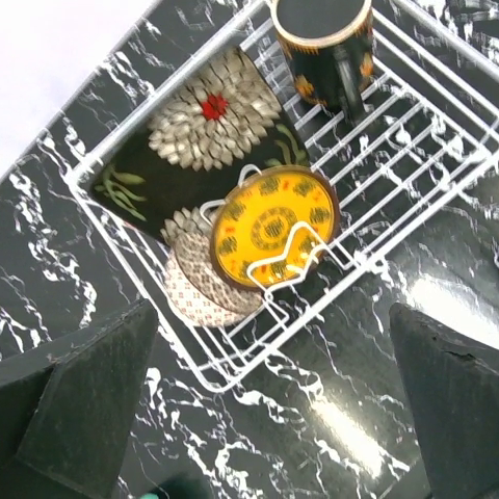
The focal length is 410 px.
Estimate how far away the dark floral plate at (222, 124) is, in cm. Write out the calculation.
Physical size ≈ 19.9 cm
Edge pixels: (102, 205), (278, 101)
Size in the image = sqrt((278 - 102)^2 + (205 - 101)^2) = 204 px
Depth = focal length * physical size / size in the image = 410 * 19.9 / 204 = 40.0 cm
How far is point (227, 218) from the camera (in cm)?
40.3
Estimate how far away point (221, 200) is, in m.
0.472
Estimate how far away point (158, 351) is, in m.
0.528
